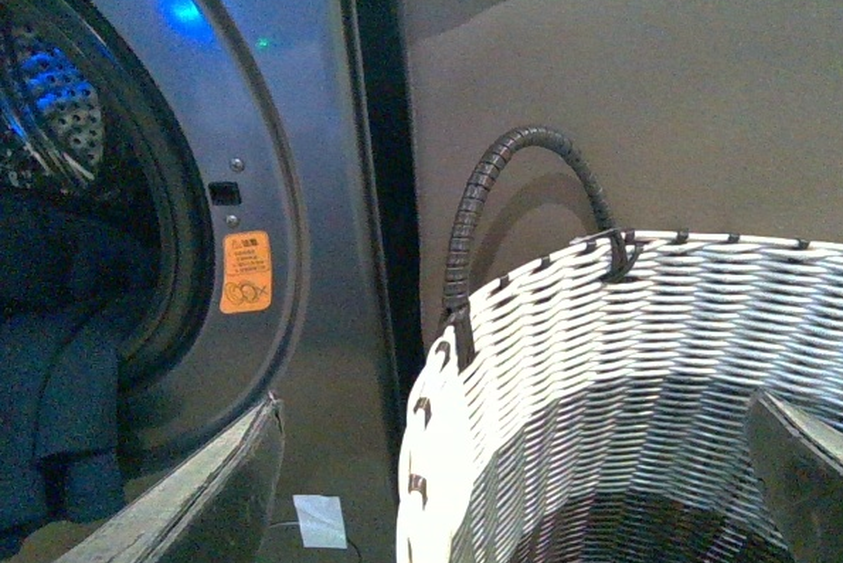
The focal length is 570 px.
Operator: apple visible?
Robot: no
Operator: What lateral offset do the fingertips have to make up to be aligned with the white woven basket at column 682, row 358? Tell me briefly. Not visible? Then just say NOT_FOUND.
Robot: About 15.7 centimeters right, I think.
